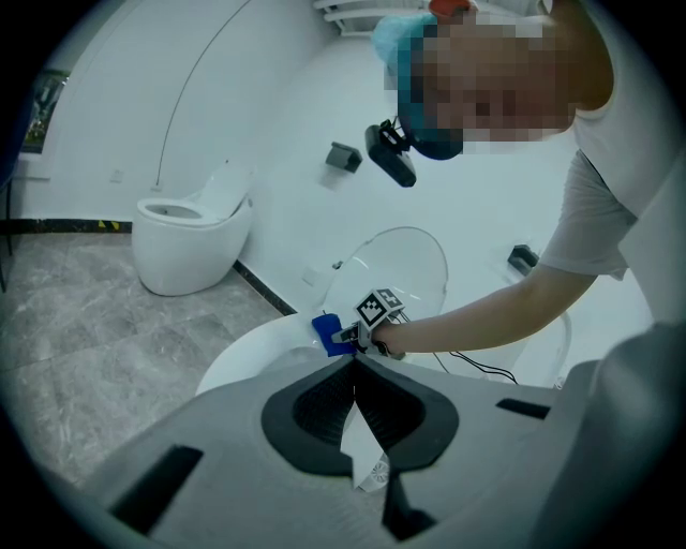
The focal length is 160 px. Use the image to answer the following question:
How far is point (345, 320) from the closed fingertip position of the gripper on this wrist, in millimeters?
435

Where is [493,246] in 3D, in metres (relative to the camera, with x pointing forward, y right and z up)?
(0.659, 0.751, 0.147)

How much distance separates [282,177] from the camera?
0.974 meters

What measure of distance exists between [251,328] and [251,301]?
24.6cm

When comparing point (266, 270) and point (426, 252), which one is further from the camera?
point (266, 270)

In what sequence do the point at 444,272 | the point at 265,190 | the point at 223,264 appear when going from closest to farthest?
the point at 444,272, the point at 223,264, the point at 265,190

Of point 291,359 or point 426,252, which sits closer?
point 291,359

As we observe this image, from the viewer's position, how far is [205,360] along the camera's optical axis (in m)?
0.489

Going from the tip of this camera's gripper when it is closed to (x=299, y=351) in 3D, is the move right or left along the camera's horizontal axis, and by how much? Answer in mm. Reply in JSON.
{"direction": "left", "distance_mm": 128}

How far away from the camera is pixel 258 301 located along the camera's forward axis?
102.1cm

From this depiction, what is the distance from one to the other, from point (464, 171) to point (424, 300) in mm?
760

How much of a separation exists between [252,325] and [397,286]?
79.7 centimetres

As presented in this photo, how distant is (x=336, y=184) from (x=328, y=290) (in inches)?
26.01

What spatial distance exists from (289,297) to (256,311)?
9.05 inches

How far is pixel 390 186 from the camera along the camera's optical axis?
2.584 ft

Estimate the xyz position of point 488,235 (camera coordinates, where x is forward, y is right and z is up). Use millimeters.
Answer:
(663, 721, 201)

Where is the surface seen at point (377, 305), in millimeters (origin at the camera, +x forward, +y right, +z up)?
(320, 62, -62)

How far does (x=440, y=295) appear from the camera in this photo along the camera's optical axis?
464 millimetres

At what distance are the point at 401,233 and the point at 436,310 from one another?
27.6 centimetres

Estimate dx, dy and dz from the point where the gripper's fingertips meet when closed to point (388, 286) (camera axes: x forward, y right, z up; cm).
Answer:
(40.2, 12.6, 1.4)

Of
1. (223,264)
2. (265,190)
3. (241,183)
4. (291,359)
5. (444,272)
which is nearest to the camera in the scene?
(291,359)

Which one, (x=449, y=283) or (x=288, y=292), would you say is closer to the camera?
(x=449, y=283)

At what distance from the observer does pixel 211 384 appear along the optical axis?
167mm

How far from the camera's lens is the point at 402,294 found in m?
0.498

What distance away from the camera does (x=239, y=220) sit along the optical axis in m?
0.768

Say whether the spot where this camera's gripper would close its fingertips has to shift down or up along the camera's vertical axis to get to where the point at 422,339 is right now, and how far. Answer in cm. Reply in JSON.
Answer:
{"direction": "down", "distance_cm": 6.6}

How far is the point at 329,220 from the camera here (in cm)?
90.3
